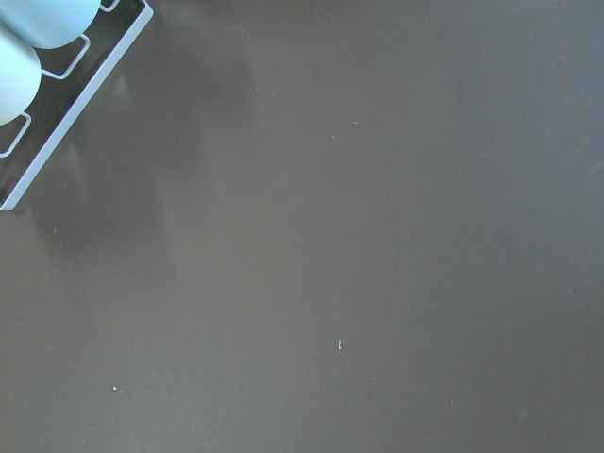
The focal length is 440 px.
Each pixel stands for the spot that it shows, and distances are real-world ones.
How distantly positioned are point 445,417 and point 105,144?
39.1 centimetres

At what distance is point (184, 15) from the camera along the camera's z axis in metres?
0.395

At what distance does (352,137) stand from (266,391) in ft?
0.785

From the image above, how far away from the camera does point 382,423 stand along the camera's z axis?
388 millimetres

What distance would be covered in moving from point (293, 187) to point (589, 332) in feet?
0.932

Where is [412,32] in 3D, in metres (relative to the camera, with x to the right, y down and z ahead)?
(0.096, -0.170, 0.380)

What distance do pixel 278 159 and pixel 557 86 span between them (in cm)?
24.6

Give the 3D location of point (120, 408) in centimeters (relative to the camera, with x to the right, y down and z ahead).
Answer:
(-16.8, 16.5, 40.5)

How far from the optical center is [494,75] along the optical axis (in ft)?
1.234

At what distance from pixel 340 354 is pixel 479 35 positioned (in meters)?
0.302

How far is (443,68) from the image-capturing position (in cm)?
37.9

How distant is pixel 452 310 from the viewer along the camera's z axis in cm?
38.3

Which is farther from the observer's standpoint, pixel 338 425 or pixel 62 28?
pixel 338 425

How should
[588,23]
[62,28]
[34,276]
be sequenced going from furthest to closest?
[34,276] > [588,23] > [62,28]

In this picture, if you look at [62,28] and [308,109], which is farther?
[308,109]

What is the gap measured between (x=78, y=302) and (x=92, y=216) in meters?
0.081

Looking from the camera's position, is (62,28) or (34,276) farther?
(34,276)

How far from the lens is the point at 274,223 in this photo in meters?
0.392

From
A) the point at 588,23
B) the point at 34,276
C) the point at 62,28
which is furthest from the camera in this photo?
the point at 34,276

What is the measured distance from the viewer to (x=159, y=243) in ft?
1.312

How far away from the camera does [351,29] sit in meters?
0.384

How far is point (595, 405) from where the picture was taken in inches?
14.76

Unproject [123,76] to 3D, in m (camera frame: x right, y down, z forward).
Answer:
(-0.163, -0.139, 0.399)
